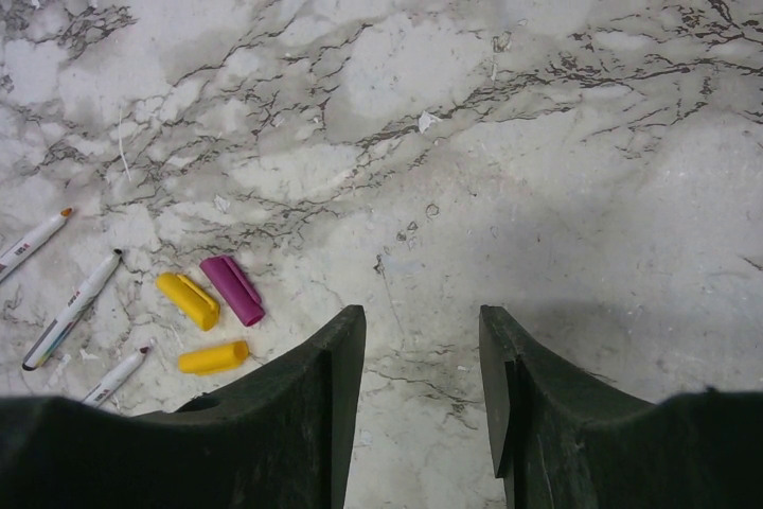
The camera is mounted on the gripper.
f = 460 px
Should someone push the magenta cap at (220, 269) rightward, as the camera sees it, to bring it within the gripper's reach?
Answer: Yes
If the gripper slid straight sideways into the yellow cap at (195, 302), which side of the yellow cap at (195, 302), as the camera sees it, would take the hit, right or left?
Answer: Right
